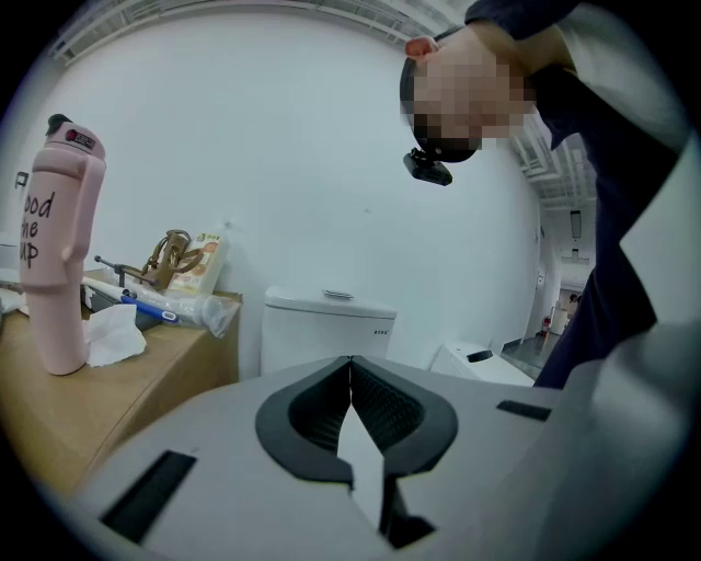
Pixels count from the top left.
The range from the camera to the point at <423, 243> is 66.9 cm.
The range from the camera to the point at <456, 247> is 74.2 cm.
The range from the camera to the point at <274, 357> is 34.9 cm.
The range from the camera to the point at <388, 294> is 63.4 cm.
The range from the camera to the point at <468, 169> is 75.0 cm.
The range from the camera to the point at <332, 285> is 55.9 cm.
